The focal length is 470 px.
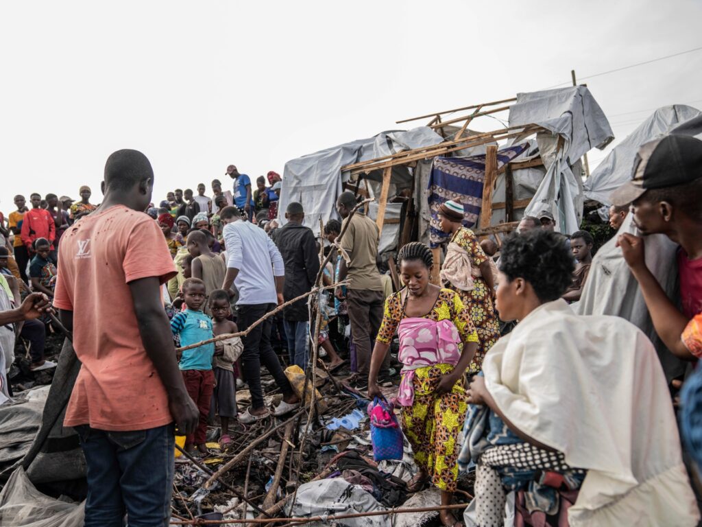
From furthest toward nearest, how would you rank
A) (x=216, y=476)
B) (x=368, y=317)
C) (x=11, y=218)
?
1. (x=11, y=218)
2. (x=368, y=317)
3. (x=216, y=476)

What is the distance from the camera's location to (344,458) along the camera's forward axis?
4199 mm

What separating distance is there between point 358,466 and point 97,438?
248 cm

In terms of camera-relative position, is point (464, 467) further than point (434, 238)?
No

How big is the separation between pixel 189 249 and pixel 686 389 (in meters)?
5.98

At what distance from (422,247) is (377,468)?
1.99 m

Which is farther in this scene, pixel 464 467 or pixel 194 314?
pixel 194 314

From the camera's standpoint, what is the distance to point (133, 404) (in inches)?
77.5

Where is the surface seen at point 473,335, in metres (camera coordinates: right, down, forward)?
(0.94, 0.55, 3.58)

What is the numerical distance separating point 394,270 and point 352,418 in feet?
14.4

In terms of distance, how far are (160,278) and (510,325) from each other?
4684mm

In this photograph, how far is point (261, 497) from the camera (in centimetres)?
378

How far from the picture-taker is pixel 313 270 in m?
6.42

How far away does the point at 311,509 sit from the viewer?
335 centimetres

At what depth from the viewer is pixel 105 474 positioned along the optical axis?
206cm

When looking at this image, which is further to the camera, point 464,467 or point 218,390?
point 218,390

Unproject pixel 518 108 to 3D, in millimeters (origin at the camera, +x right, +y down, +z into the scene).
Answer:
(2912, -2685, 8094)

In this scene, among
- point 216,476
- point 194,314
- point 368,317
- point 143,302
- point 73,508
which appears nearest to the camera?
point 143,302

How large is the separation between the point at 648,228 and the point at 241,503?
3354 mm

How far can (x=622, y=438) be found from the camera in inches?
61.5

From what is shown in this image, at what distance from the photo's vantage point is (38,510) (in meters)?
2.35

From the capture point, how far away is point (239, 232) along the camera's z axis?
18.1 ft

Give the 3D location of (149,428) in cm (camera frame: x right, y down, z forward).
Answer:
(-86, 70, 199)
